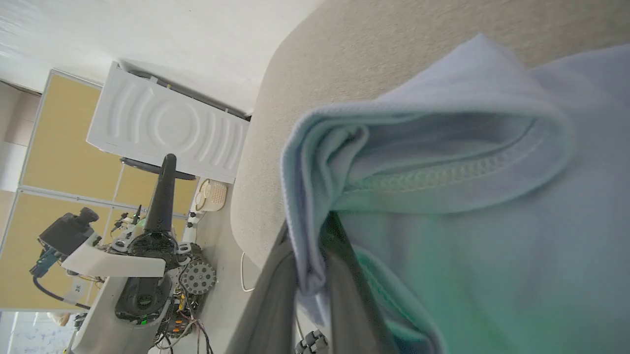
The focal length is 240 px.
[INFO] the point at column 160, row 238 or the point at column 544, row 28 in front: The point at column 544, row 28
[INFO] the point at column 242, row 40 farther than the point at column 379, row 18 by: 59.3 cm
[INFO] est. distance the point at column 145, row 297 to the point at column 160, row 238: 10.0 cm
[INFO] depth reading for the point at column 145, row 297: 29.7 cm
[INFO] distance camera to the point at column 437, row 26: 17.4 cm
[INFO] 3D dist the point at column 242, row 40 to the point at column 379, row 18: 73.7 cm
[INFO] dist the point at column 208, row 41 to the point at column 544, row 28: 99.6 cm
